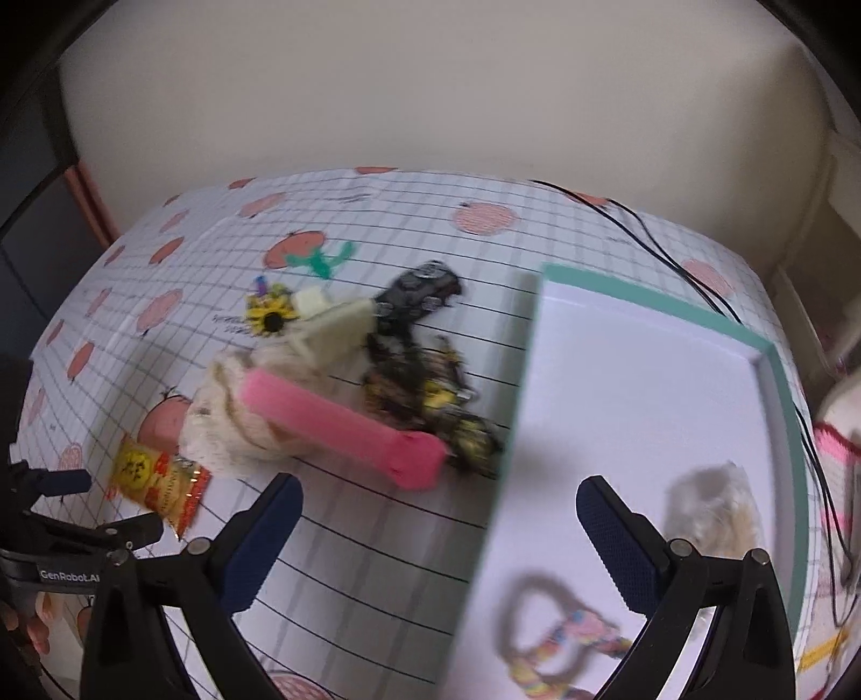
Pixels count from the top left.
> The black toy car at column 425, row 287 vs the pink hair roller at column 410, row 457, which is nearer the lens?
the pink hair roller
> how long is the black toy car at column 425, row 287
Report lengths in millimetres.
about 62mm
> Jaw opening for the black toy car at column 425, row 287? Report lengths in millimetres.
about 33mm
